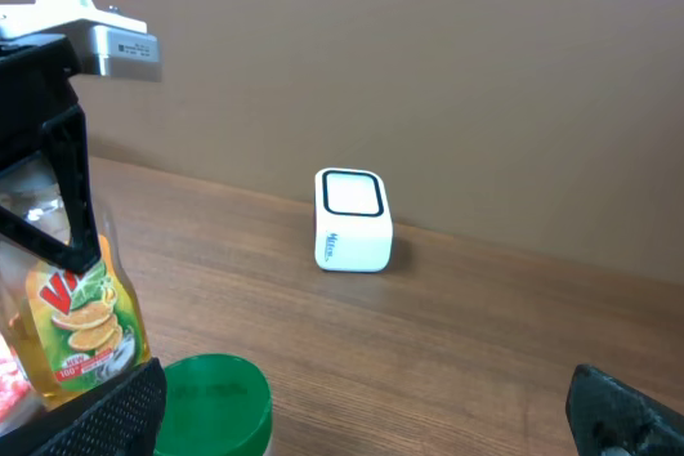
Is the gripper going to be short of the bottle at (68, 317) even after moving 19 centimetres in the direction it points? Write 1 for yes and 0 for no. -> 0
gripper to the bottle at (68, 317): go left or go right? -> left
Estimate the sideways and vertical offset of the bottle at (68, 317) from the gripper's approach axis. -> left: 15.3 centimetres / down: 5.7 centimetres
